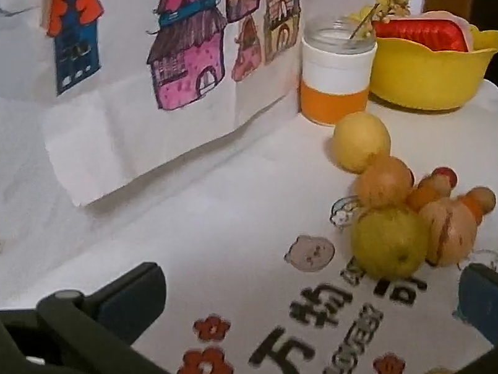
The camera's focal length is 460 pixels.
- depth check: moving the yellow-green fruit located at x=388, y=239 to the yellow bowl located at x=412, y=77, does it go closer to the camera or farther from it?
- farther
- Is the 100 mm opening of the gripper too small for the yellow-green fruit located at x=388, y=239? (Y/N)
- N
- To reach the yellow-green fruit located at x=388, y=239 in this image, which way should the yellow round fruit located at x=361, y=135 go vertically?
- down
- The yellow bowl located at x=412, y=77 remains still. In the picture, must the yellow-green fruit located at x=388, y=239 travel down or up to get to it?
- up
